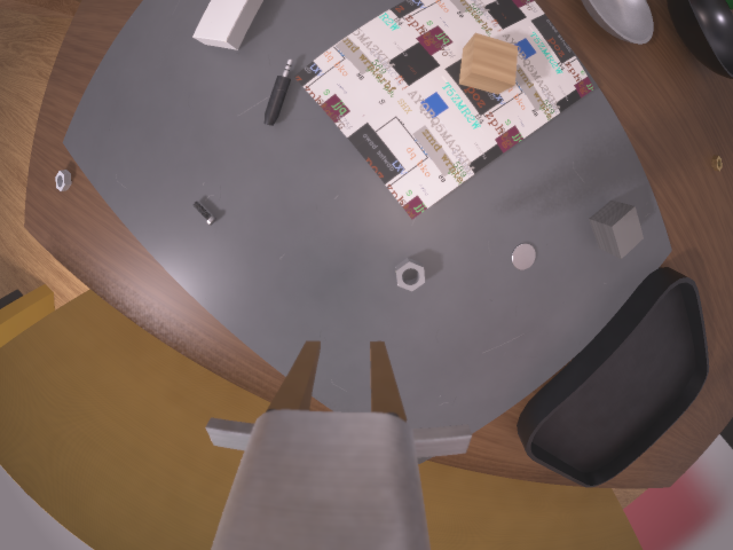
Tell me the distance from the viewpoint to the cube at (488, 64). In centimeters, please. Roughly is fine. Roughly 13 centimetres.
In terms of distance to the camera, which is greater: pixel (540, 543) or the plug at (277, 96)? It's pixel (540, 543).
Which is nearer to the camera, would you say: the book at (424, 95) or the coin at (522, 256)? The book, I think.
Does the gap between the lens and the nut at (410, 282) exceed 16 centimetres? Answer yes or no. yes
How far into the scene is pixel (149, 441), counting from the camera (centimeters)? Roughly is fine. Depth: 30 centimetres.
